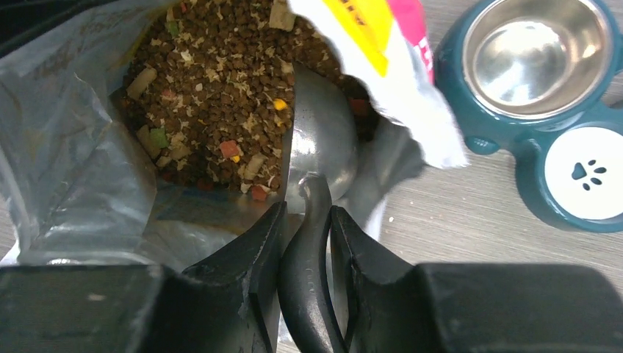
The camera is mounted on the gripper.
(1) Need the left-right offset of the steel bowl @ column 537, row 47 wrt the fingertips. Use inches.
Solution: 8.7 right
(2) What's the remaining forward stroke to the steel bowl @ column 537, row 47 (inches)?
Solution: 8.4
